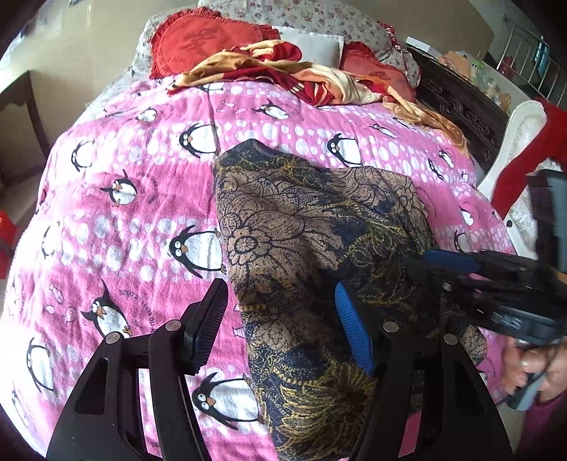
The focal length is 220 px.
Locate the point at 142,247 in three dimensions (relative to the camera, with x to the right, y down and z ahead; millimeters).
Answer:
(-139, 15, 188)

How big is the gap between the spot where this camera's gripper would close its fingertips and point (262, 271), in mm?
32

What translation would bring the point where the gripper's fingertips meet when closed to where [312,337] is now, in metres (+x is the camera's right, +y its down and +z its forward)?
(0.021, 0.033, -0.002)

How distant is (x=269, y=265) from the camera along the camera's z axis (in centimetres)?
16.3

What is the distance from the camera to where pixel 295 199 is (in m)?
0.214

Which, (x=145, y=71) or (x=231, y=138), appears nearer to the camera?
(x=231, y=138)

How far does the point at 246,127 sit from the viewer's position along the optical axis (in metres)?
0.273

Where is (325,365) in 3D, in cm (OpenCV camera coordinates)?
(2.8, 8.3, 11.7)

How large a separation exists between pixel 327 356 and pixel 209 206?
18.1cm

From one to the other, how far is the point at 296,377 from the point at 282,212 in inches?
5.42

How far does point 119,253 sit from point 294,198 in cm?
18.8

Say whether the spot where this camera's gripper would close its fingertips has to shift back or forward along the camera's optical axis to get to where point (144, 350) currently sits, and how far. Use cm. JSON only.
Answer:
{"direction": "back", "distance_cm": 6.9}

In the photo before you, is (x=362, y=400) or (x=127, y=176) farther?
(x=127, y=176)

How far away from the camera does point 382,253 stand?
18.9 centimetres

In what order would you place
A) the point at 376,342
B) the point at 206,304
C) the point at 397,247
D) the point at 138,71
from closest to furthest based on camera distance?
1. the point at 376,342
2. the point at 206,304
3. the point at 397,247
4. the point at 138,71

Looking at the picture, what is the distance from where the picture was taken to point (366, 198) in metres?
0.229

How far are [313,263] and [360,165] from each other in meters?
0.191

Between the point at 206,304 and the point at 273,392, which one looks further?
the point at 273,392

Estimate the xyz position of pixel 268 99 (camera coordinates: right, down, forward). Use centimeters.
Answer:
(-1.9, -21.4, 30.6)

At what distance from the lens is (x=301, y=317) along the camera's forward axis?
0.139m

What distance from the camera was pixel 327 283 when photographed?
17.1 centimetres

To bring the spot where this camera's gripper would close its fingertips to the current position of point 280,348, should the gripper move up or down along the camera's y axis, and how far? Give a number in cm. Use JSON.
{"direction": "down", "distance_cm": 3.7}

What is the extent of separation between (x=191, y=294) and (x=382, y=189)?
228mm

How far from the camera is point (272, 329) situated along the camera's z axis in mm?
131

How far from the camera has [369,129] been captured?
324mm

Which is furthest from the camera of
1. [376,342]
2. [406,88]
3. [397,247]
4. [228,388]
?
[406,88]

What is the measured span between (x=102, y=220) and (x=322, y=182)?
25.1cm
